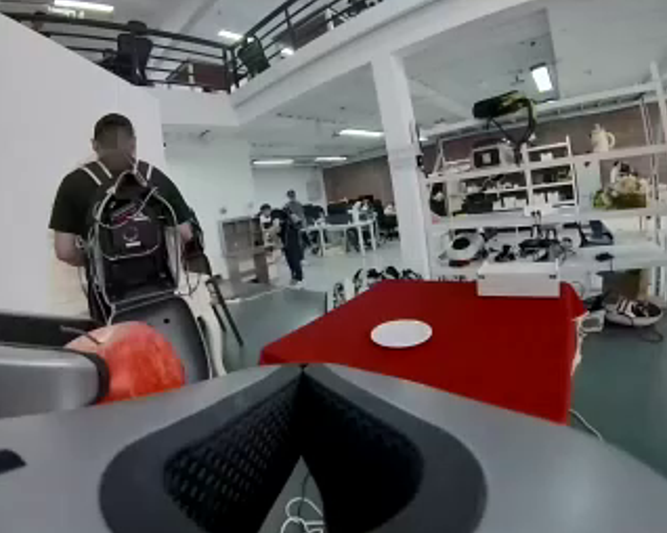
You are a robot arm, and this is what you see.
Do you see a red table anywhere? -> yes
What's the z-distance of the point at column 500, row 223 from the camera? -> 7.9 ft
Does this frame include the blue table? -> no
